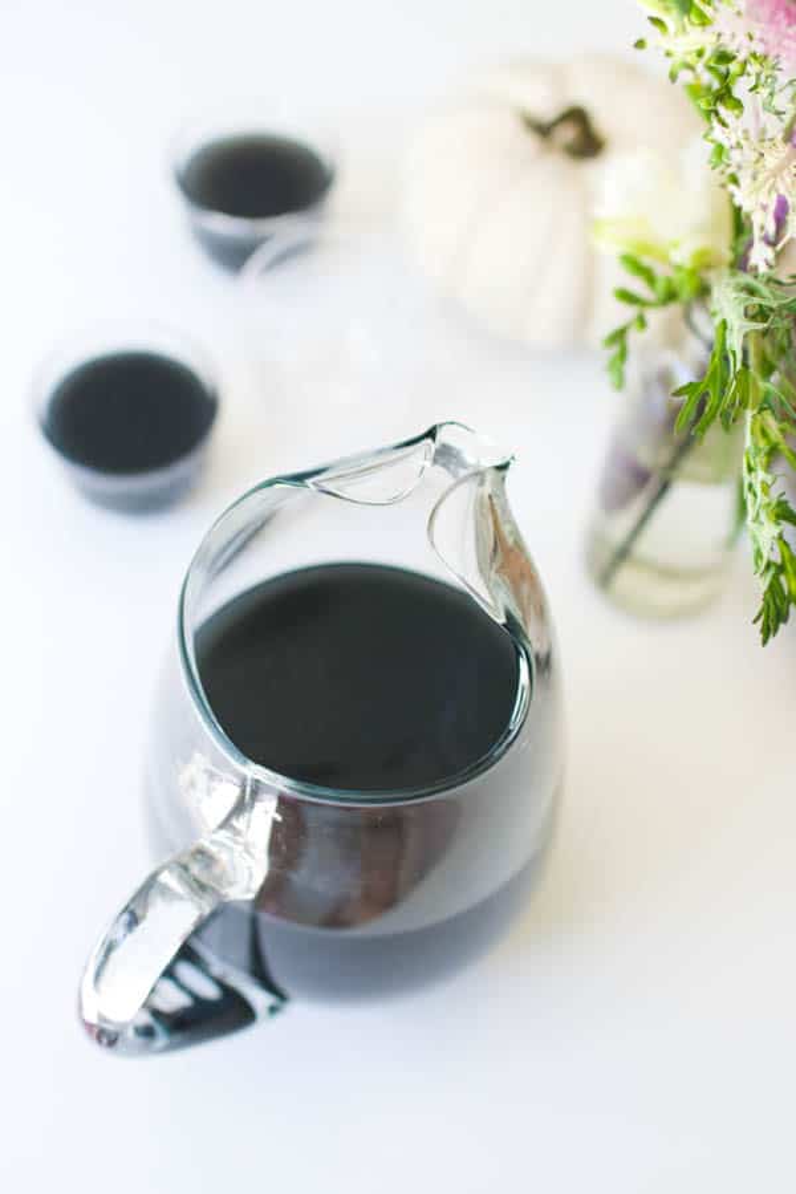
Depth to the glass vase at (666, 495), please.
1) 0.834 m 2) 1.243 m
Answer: 1) 0.834 m
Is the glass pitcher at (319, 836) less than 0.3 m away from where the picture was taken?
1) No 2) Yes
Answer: 1) No
